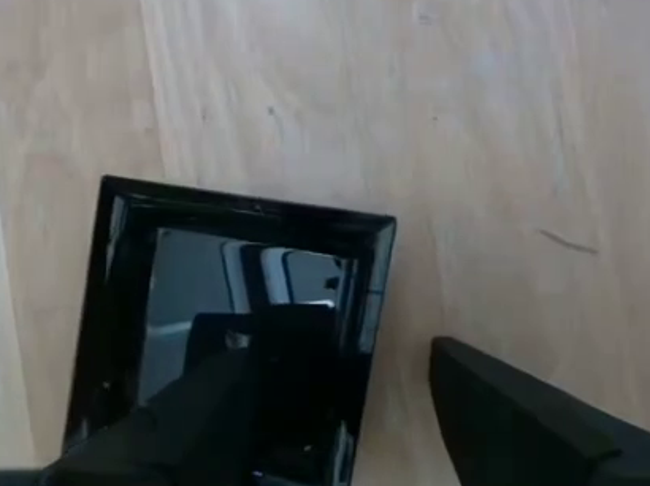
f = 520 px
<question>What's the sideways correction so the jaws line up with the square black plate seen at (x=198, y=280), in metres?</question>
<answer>left: 0.029 metres</answer>
